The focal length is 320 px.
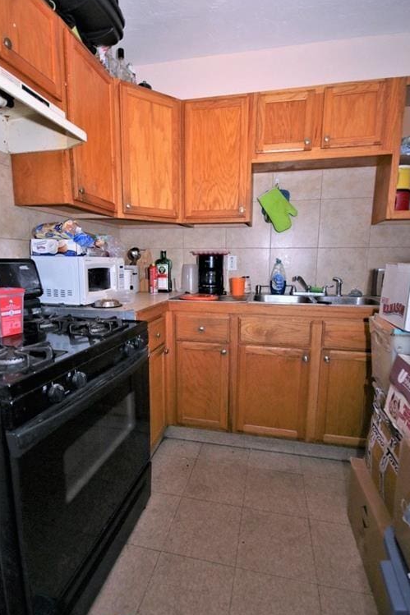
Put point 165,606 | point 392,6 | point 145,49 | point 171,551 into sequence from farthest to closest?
point 145,49 > point 392,6 > point 171,551 > point 165,606

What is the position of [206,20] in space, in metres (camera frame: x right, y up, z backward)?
(0.01, 1.56, -1.71)

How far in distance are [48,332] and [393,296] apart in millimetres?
1314

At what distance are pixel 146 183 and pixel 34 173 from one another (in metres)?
0.62

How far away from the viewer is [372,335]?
54.5 inches

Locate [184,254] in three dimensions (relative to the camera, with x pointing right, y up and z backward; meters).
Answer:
(-0.15, 0.39, -2.32)

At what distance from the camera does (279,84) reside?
1.99 meters

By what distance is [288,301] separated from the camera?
2.04 m

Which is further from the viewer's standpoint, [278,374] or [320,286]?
[320,286]

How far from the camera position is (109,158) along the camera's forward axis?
1.69 metres

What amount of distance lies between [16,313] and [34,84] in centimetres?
87

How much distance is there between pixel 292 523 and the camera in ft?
4.45

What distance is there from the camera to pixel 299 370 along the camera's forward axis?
176 cm

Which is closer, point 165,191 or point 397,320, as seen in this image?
point 397,320

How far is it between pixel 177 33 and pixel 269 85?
63 centimetres

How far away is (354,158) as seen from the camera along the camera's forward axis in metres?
1.82

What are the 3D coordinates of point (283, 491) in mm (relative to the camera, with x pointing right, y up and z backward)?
(383, -901, -1542)

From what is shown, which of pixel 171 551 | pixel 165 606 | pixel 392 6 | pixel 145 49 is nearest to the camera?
pixel 165 606

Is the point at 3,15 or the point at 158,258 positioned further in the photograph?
the point at 158,258

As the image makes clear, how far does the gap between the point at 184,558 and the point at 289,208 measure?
195 centimetres

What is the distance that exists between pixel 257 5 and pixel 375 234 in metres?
1.41

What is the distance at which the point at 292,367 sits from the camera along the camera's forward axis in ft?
5.79

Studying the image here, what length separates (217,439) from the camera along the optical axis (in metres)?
1.94
